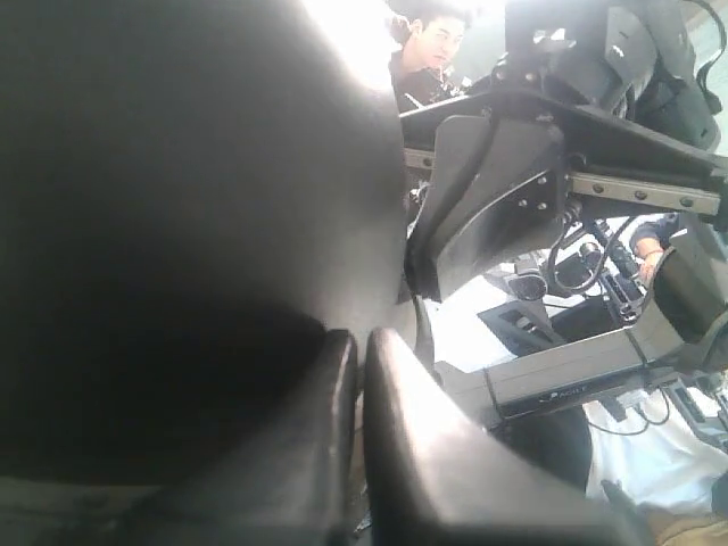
**distance point (652, 320) and point (470, 356)
Use inches.**
around 29.4 inches

**Am I right that point (602, 386) is closer to the camera than point (481, 283), or not?**
yes

**Straight-line distance, point (462, 336) to point (602, 386) in inches?**
around 29.8 inches

**Let me know how far beyond point (620, 342) point (470, 356) sits along the viewing direction. Use inches.**
around 28.2 inches

**How much distance lies between point (666, 357) and point (620, 342), point to point in inches?**
around 1.4 inches

**Relative to the camera, is point (652, 320) nearer than point (462, 336)?**
yes

